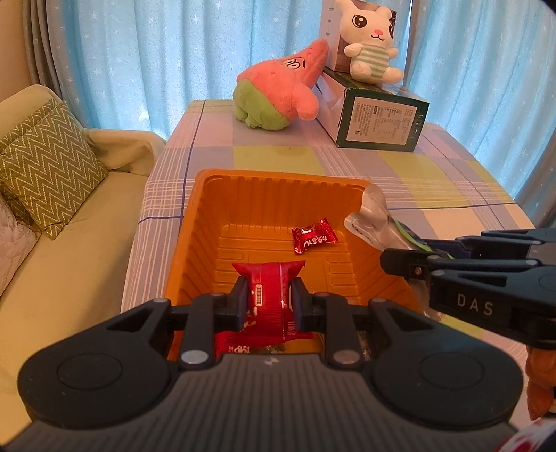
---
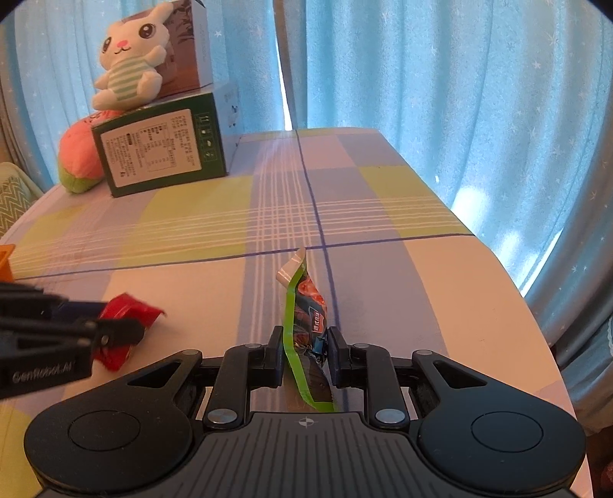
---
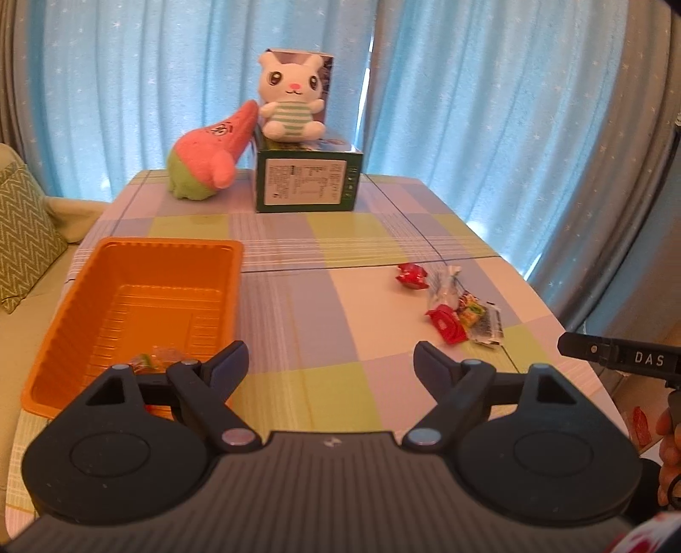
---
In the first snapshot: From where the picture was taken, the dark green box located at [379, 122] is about 0.459 metres away.
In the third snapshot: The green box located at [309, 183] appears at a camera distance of 0.596 metres.
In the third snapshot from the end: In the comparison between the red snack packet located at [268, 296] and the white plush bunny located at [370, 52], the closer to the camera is the red snack packet.
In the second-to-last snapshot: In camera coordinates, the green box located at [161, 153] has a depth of 0.354 metres.
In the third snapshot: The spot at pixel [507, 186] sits 0.961 metres from the camera.
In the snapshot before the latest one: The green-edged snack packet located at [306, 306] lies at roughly 0.137 metres from the camera.
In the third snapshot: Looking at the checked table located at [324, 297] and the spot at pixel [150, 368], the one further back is the checked table located at [324, 297].
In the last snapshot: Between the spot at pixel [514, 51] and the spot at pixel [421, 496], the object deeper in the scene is the spot at pixel [514, 51].
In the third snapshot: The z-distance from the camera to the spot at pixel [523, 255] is 1.054 metres.
